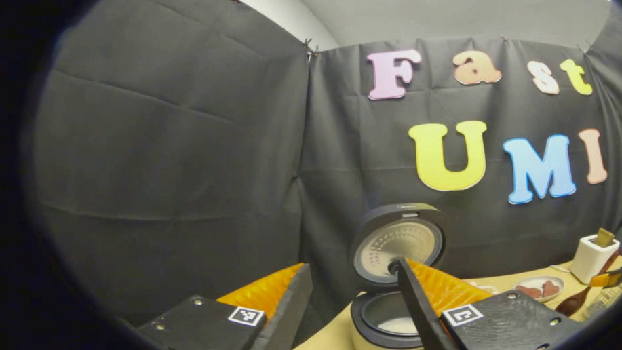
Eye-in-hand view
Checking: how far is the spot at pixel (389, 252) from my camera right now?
It's about 17.9in away.
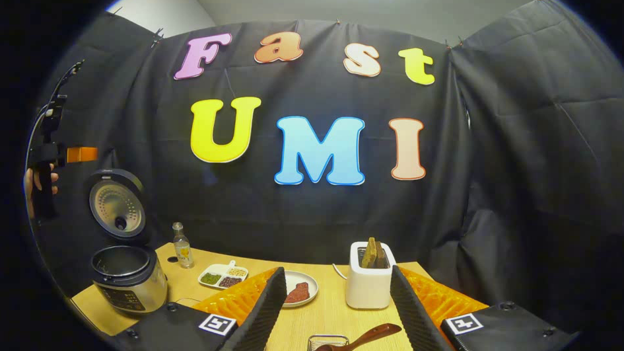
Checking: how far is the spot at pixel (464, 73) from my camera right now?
It's about 31.7in away.
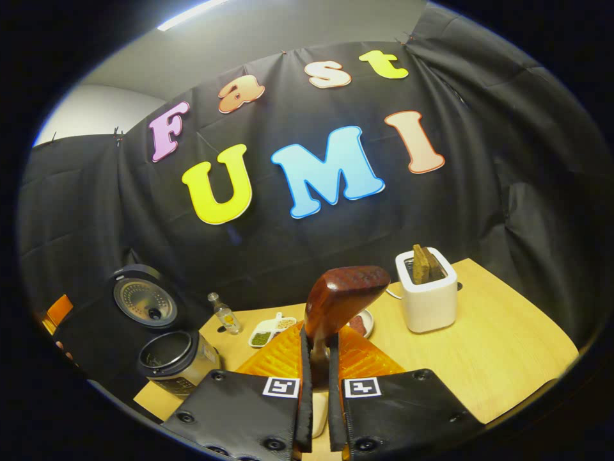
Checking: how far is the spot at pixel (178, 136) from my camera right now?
It's about 30.1in away.
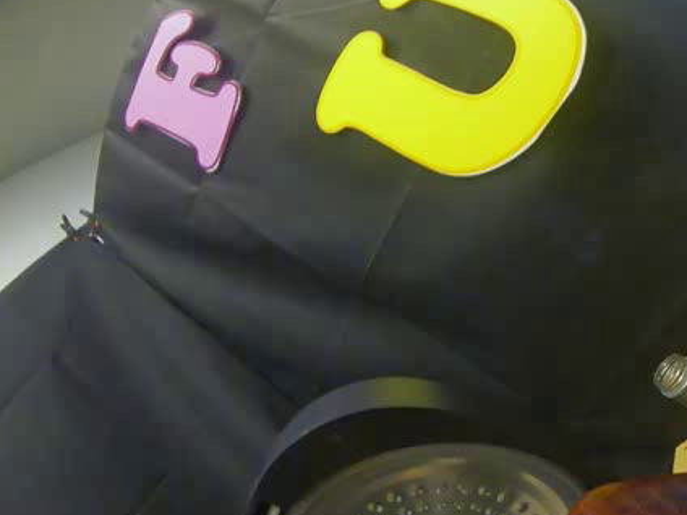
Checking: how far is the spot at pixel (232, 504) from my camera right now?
It's about 39.4in away.
